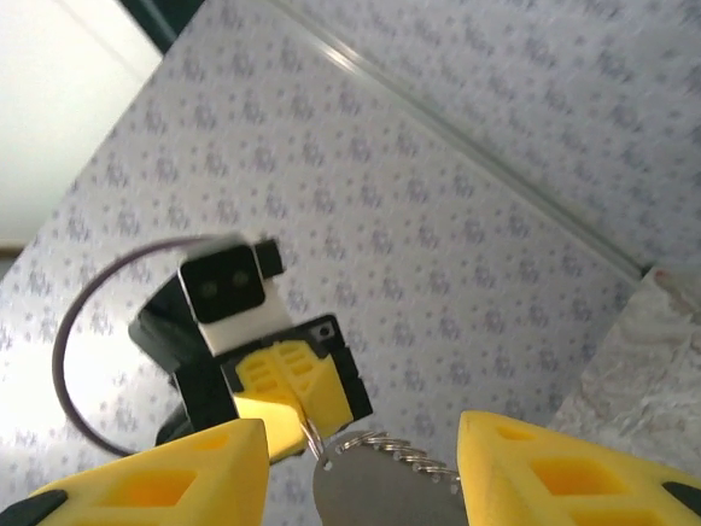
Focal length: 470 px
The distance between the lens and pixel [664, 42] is 16.7 inches.
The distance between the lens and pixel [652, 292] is 31.1 inches.
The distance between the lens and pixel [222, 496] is 2.7 inches.
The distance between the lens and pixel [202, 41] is 33.1 inches.
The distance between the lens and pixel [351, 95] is 33.8 inches.
